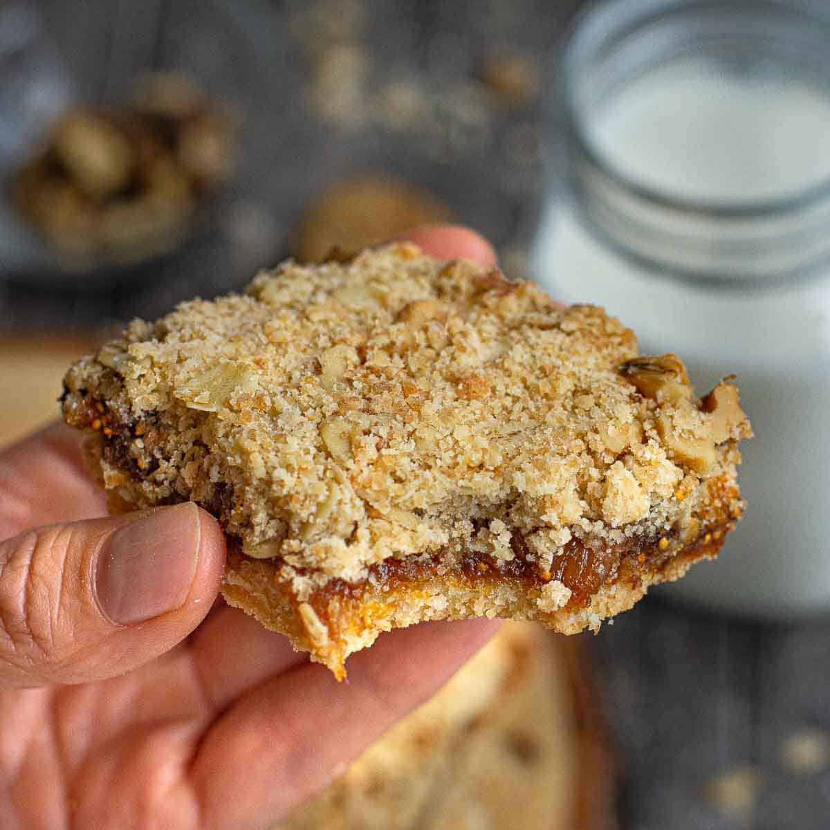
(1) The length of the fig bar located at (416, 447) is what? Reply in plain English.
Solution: Probably 3.2 inches.
